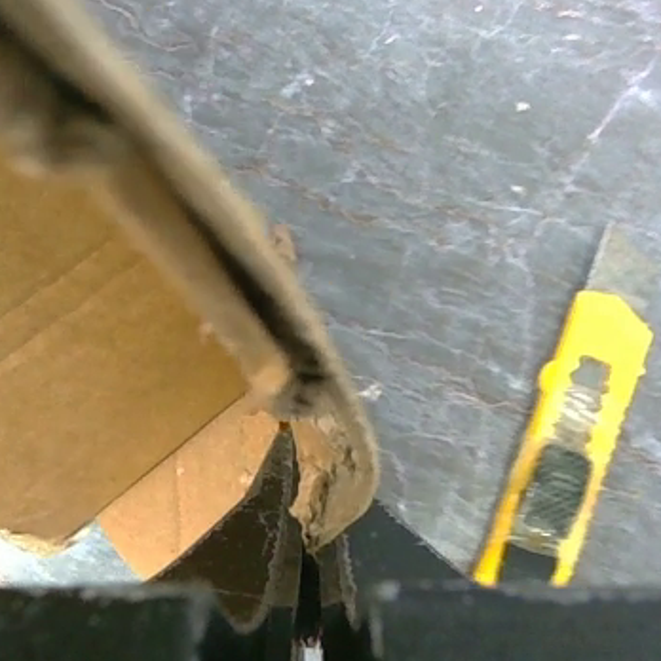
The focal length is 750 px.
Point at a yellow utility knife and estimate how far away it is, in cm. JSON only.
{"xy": [587, 382], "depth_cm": 20.1}
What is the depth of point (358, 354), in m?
0.21
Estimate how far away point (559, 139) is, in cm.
21.9
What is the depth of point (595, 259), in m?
0.21
